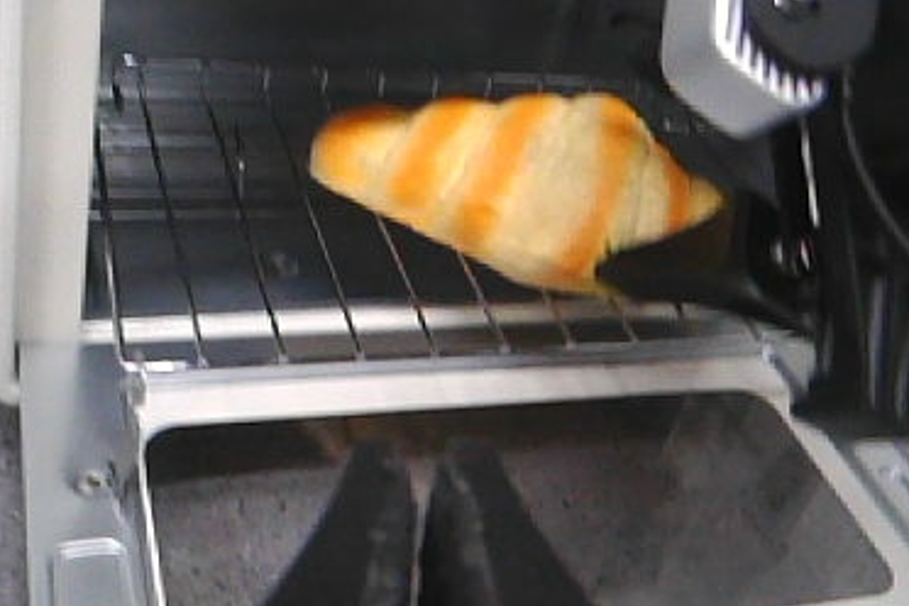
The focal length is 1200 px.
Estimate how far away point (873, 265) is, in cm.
24.3
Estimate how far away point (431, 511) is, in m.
0.099
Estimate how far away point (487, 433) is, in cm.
44.2
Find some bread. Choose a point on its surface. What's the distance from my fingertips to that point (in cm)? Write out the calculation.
Where the fingertips would meet: pixel (422, 528), depth ≈ 11.6 cm
Bread: pixel (541, 184), depth ≈ 37.4 cm
Forward = object depth - fingertip depth = 37.4 - 11.6 = 25.8 cm
Right of the fingertips ≈ 3.6 cm
Down from the fingertips ≈ -3.4 cm
Straight-line distance = sqrt(forward^2 + right^2 + down^2) = sqrt(25.8^2 + 3.6^2 + (-3.4)^2) = 26.3 cm
